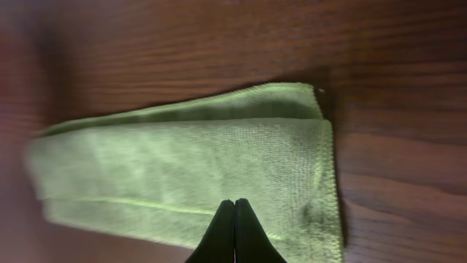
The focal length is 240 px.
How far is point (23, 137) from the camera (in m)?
0.309
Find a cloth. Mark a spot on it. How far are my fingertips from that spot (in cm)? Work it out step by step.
Where the fingertips would meet: at (230, 217), depth ≈ 9.5 cm
Cloth: at (136, 170), depth ≈ 21.6 cm
Forward = object depth - fingertip depth = 21.6 - 9.5 = 12.1 cm
Right of the fingertips ≈ -8.6 cm
Down from the fingertips ≈ 0.2 cm
Total distance = sqrt(forward^2 + right^2 + down^2) = sqrt(12.1^2 + (-8.6)^2 + 0.2^2) = 14.8 cm
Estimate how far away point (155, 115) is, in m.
0.200
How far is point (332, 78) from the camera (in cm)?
13.7
